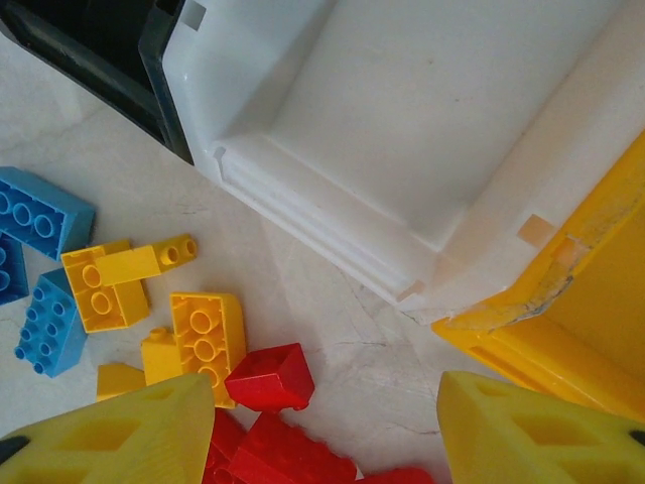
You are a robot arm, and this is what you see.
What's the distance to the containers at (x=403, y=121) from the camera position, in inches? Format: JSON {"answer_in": 6.9}
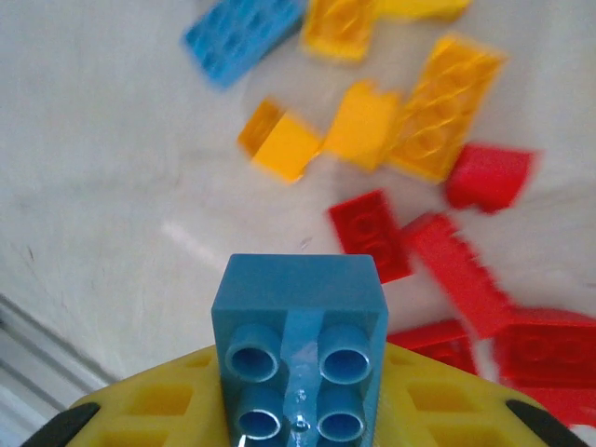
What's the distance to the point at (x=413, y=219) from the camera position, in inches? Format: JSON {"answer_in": 8.2}
